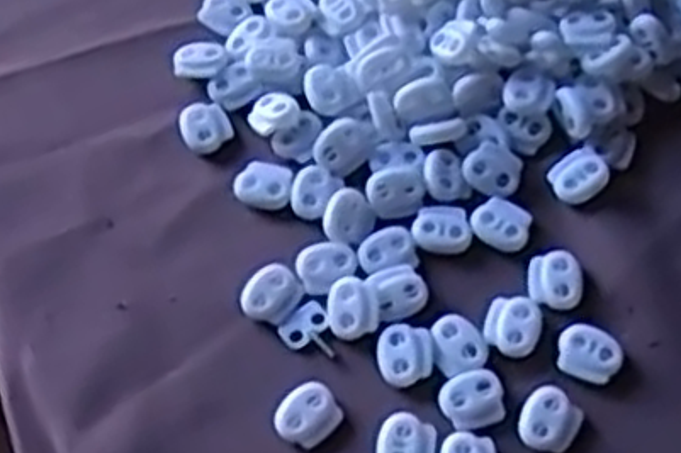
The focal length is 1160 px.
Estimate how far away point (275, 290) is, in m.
0.416
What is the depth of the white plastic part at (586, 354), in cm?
40.3
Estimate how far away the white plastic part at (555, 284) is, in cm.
41.8
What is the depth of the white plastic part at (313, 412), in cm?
39.7
